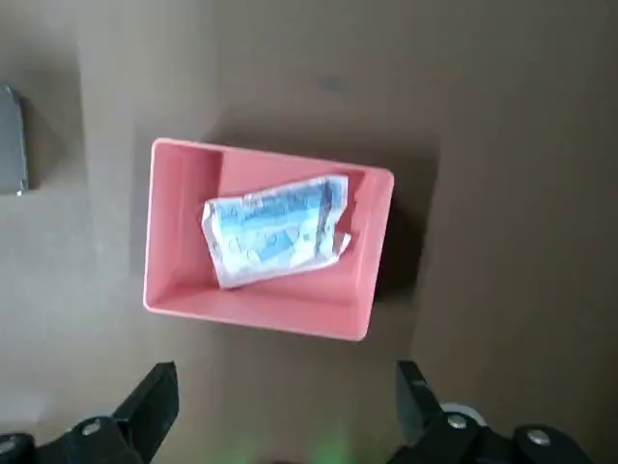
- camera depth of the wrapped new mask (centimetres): 57.8
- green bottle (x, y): Not in this picture.
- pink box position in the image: <256, 313>
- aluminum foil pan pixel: Aluminum foil pan not found.
